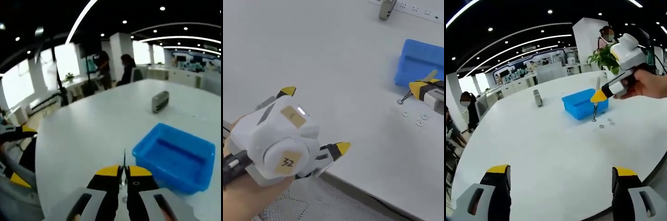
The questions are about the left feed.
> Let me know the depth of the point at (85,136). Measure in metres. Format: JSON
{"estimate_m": 0.322}
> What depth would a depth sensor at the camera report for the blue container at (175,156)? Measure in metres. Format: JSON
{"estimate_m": 0.178}
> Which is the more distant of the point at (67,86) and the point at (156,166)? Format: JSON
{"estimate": "point at (67,86)"}
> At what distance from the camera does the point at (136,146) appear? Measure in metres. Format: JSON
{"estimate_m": 0.183}
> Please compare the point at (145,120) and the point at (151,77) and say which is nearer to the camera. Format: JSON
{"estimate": "point at (145,120)"}
